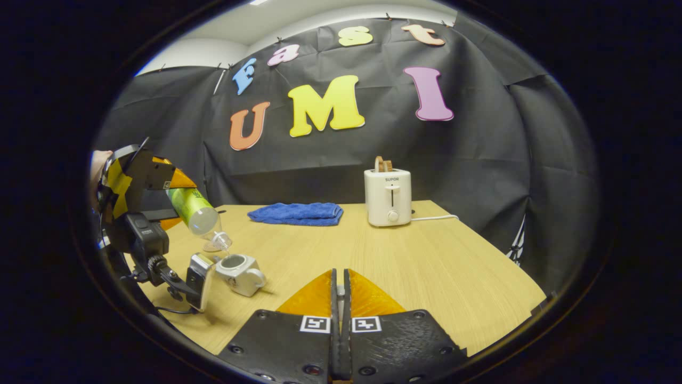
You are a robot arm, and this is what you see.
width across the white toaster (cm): 12
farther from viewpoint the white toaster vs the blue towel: blue towel
